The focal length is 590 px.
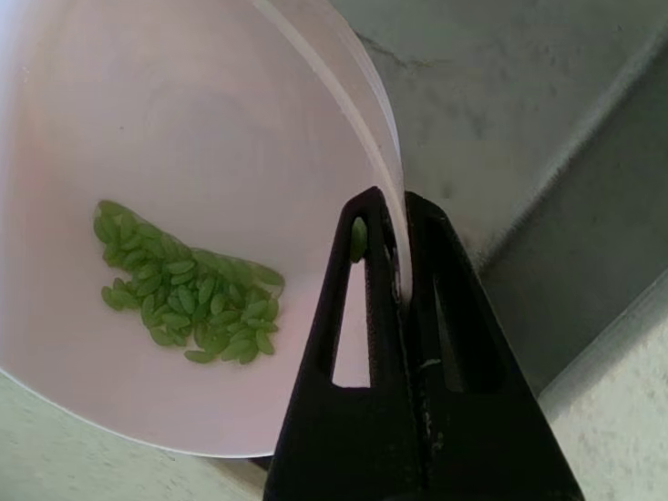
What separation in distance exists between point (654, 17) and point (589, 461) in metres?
0.273

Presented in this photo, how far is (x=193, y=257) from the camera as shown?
0.693 feet

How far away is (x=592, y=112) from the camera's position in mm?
390

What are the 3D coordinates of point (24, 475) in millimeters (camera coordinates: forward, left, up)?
(405, 213, -154)

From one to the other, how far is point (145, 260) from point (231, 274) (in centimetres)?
3.4

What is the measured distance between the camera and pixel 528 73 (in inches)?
15.66

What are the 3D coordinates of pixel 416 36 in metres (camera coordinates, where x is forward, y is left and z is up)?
(0.417, -0.059, 0.154)

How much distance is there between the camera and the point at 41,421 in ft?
1.230

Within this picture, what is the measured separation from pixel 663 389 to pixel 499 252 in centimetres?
21.3

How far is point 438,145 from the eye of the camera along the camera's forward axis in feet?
1.437

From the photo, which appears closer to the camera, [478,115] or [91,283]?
[91,283]

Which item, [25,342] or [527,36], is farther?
[527,36]

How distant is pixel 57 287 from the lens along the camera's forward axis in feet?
0.671

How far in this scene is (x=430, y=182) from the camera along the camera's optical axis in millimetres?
451

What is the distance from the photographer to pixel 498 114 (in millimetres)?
415

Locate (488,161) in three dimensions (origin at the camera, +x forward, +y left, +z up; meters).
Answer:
(0.429, -0.113, 0.065)

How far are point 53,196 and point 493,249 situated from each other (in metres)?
0.325

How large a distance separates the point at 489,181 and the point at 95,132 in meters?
0.307

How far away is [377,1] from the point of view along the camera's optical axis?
41.8 cm

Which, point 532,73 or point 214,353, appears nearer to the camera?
point 214,353

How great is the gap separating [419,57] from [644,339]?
0.880 ft
